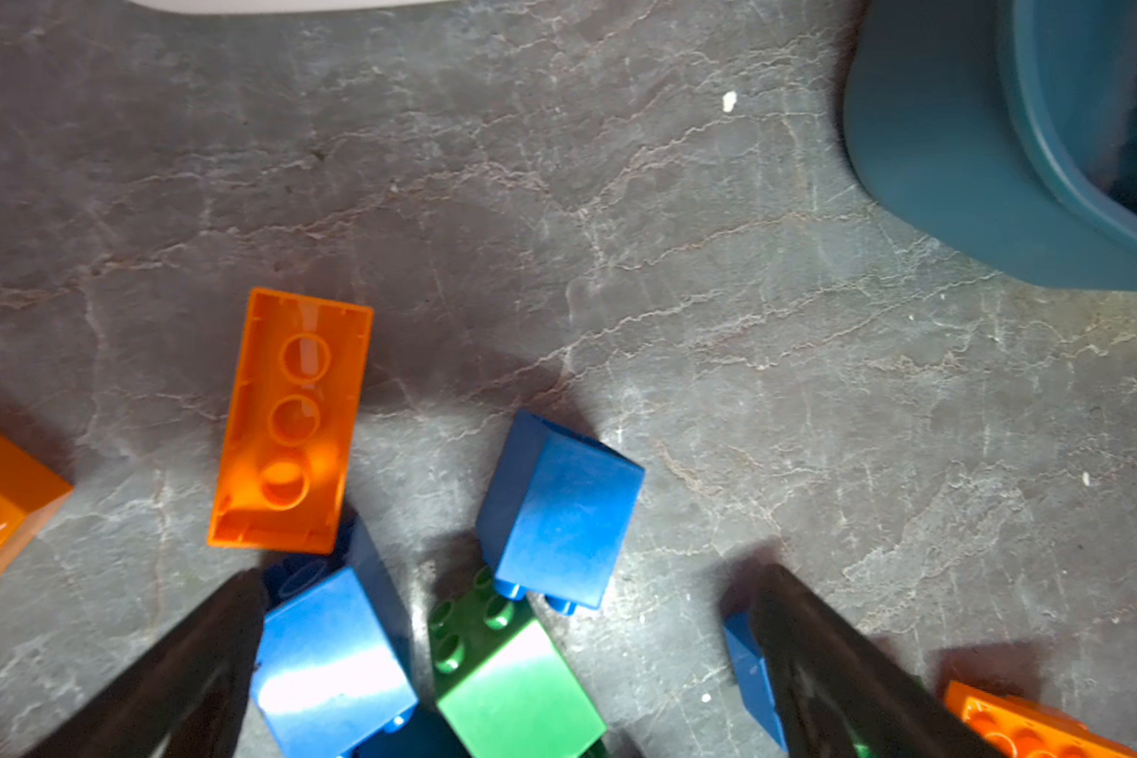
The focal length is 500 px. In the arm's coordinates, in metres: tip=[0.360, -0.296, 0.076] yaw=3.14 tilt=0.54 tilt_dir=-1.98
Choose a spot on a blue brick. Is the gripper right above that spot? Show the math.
Blue brick: pixel (560, 501)
Going straight down, the gripper lands at: (455, 488)
Offset right in the image ≈ 0.025 m
Offset up in the image ≈ 0.004 m
Image right, in the arm's axes = (cos(yaw), sin(yaw)) = (cos(3.14), sin(3.14)) = (-1.000, 0.002)
Image up, in the arm's axes = (-sin(yaw), cos(yaw)) = (-0.002, -1.000)
Move = offset right × image right + offset up × image up = 0.025 × (-1.000, 0.002) + 0.004 × (-0.002, -1.000) = (-0.025, -0.004) m
New position = tip + move = (0.360, -0.296) + (-0.025, -0.004) = (0.335, -0.300) m
Length of the move = √((-0.025)² + (-0.004)²) = 0.025 m
Lined up (within 0.02 m)? 0.025 ≥ 0.02, so no
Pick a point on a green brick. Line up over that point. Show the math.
Green brick: pixel (516, 707)
Going straight down, the gripper lands at: (455, 488)
Offset right in the image ≈ 0.013 m
Offset up in the image ≈ -0.047 m
Image right, in the arm's axes = (cos(yaw), sin(yaw)) = (cos(3.14), sin(3.14)) = (-1.000, 0.002)
Image up, in the arm's axes = (-sin(yaw), cos(yaw)) = (-0.002, -1.000)
Move = offset right × image right + offset up × image up = 0.013 × (-1.000, 0.002) + (-0.047) × (-0.002, -1.000) = (-0.013, 0.047) m
New position = tip + move = (0.360, -0.296) + (-0.013, 0.047) = (0.347, -0.249) m
Length of the move = √((-0.013)² + 0.047²) = 0.049 m
Lined up before moving (within 0.02 m)? 0.049 ≥ 0.02, so no
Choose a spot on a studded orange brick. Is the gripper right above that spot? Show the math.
Studded orange brick: pixel (1007, 728)
Going straight down, the gripper lands at: (455, 488)
Offset right in the image ≈ 0.214 m
Offset up in the image ≈ -0.099 m
Image right, in the arm's axes = (cos(yaw), sin(yaw)) = (cos(3.14), sin(3.14)) = (-1.000, 0.002)
Image up, in the arm's axes = (-sin(yaw), cos(yaw)) = (-0.002, -1.000)
Move = offset right × image right + offset up × image up = 0.214 × (-1.000, 0.002) + (-0.099) × (-0.002, -1.000) = (-0.214, 0.099) m
New position = tip + move = (0.360, -0.296) + (-0.214, 0.099) = (0.146, -0.197) m
Length of the move = √((-0.214)² + 0.099²) = 0.236 m
Lined up (within 0.02 m)? 0.236 ≥ 0.02, so no
